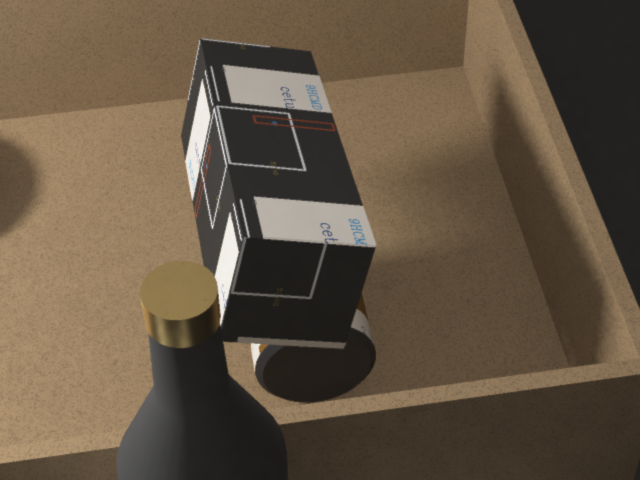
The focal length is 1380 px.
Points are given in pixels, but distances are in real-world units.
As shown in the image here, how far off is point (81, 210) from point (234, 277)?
0.284 m

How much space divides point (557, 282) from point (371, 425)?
21.2cm

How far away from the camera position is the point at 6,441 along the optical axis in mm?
840

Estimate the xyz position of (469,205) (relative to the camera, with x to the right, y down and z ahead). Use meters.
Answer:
(0.105, -0.024, 0.970)

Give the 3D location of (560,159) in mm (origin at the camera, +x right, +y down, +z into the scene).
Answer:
(146, -49, 834)

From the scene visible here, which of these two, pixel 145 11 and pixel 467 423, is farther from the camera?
pixel 145 11

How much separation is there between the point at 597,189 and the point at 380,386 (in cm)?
23.7

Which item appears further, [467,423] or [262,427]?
[467,423]

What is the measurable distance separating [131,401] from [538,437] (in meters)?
0.260

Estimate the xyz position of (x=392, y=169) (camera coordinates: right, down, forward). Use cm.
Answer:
(5.2, -5.1, 99.5)

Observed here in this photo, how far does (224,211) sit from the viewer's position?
75.2 centimetres

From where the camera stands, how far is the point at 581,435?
759mm

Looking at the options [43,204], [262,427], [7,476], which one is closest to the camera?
[262,427]

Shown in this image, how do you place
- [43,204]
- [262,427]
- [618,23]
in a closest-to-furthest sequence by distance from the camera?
[262,427]
[43,204]
[618,23]

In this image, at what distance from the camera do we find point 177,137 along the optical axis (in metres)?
1.020

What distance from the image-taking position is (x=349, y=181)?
768 mm

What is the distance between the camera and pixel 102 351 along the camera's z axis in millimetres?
886

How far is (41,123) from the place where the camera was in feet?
3.388

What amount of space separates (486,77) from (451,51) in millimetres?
68

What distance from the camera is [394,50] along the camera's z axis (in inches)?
41.24

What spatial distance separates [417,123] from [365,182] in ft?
0.241

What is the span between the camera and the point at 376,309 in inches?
35.70

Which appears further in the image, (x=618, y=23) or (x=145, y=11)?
(x=618, y=23)
